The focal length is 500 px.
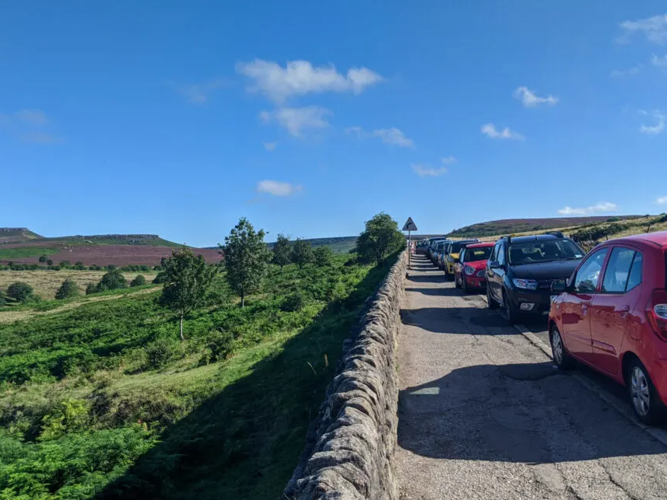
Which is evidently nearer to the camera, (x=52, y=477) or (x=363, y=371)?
(x=363, y=371)

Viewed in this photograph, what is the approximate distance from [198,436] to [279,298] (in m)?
23.2

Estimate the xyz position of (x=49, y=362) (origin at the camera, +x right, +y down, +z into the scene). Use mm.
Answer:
(-13844, 5512, 24649)

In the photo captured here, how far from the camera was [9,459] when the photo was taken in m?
10.9

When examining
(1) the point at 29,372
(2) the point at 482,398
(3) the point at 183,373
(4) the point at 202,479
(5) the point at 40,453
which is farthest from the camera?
(1) the point at 29,372

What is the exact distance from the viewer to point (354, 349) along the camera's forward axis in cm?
613

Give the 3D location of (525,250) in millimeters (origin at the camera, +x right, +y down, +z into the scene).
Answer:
(4433, 23, 11637)

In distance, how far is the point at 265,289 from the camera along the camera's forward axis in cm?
4021

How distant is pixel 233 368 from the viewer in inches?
607

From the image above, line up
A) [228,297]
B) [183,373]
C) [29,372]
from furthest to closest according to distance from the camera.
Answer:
1. [228,297]
2. [29,372]
3. [183,373]

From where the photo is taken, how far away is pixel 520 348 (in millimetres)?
8592

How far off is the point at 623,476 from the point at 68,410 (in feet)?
48.9

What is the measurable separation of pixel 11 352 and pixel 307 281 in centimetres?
2086

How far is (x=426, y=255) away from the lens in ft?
175

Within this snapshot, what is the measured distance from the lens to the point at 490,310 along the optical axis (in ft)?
42.7

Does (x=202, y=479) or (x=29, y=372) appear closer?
(x=202, y=479)

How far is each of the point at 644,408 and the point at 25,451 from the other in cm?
1212

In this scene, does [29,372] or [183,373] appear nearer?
[183,373]

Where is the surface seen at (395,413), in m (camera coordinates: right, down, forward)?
(0.71, 1.85, 5.73)

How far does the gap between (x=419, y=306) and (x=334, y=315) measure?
167 inches

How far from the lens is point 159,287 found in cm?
6548

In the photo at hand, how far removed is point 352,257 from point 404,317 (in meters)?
54.1

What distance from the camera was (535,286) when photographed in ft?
32.9
